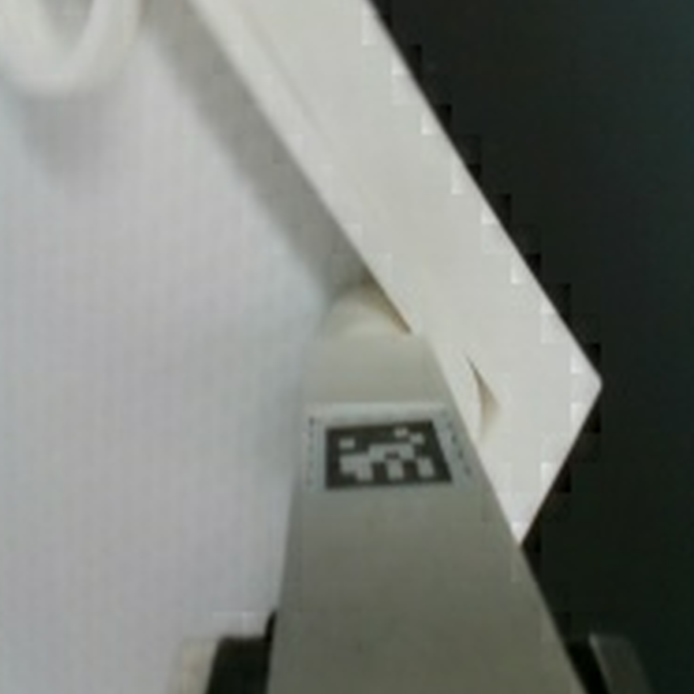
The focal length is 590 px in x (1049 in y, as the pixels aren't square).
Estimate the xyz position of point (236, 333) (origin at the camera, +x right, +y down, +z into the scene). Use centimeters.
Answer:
(-3.4, -0.2, 18.3)

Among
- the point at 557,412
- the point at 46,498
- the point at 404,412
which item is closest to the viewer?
the point at 404,412

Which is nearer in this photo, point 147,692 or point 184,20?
point 184,20

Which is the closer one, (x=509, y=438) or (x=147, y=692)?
(x=509, y=438)

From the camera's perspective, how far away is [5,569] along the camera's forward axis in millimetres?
192

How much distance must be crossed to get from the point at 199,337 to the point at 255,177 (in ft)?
0.108

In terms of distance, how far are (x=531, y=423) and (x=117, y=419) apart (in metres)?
0.125

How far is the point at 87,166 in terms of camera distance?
175 mm

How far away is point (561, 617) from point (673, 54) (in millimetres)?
109

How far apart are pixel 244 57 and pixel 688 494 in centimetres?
16.5

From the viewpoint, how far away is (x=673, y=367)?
0.190m

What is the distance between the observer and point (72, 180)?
0.175 m

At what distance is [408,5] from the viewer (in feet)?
0.565

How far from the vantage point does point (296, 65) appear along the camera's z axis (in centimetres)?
14.7

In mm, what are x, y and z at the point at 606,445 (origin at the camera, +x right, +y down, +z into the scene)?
(86, 19, 194)

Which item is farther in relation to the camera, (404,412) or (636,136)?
(636,136)

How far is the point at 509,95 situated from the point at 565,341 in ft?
0.152

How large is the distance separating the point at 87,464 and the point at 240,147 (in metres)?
0.074

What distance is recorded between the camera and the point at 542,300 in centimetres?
15.8

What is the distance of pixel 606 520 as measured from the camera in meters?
0.198

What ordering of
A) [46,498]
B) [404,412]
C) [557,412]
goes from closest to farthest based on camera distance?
[404,412]
[557,412]
[46,498]

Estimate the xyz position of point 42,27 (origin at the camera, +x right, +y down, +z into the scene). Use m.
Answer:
(-0.079, -0.047, 0.158)

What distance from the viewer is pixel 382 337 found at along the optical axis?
160mm
